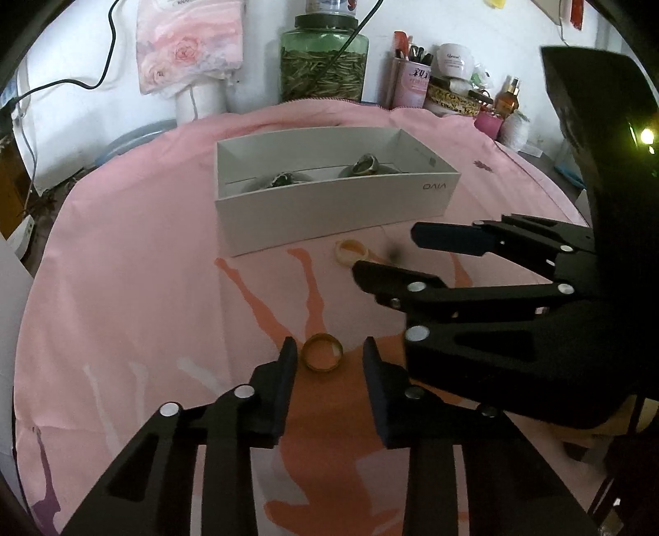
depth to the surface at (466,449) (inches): 2.1
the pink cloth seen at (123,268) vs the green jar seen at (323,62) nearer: pink cloth
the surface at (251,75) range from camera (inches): 11.0
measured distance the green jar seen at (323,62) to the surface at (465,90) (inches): 10.0
